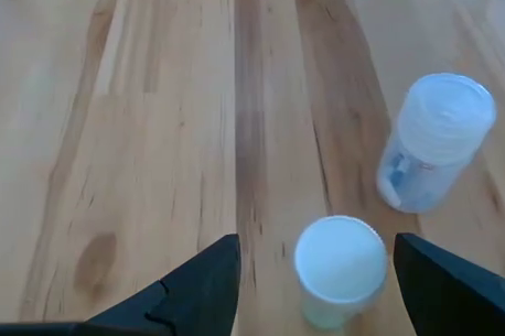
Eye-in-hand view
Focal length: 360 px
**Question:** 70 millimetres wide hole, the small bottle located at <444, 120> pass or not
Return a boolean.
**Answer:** true

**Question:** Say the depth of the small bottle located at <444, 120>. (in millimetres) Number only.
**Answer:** 129

